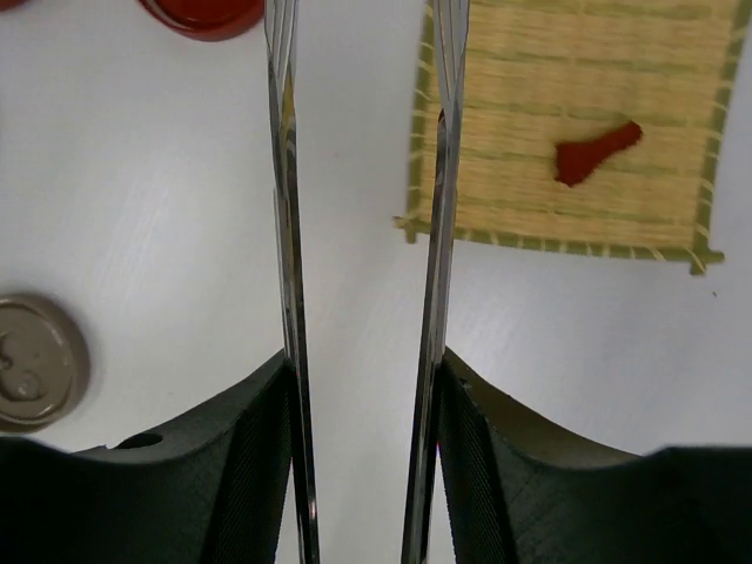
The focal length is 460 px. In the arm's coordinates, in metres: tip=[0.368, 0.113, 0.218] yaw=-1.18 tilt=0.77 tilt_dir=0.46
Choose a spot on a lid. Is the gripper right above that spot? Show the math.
Lid: pixel (42, 347)
Where the gripper would land: (385, 284)
Gap right in the image ~ -0.283 m
Gap up in the image ~ -0.057 m
Image right, in the arm's axes = (cos(yaw), sin(yaw)) = (cos(-1.18), sin(-1.18)) = (0.381, -0.925)
Image up, in the arm's axes = (-sin(yaw), cos(yaw)) = (0.925, 0.381)
Move = gap right * image right + gap up * image up = -0.283 * (0.381, -0.925) + (-0.057) * (0.925, 0.381) = (-0.161, 0.240) m
Target = tip + move = (0.368, 0.113) + (-0.161, 0.240) = (0.207, 0.353) m
Distance to move = sqrt((-0.161)**2 + 0.240**2) = 0.289 m
Lined up (within 0.02 m)? 0.289 >= 0.02, so no
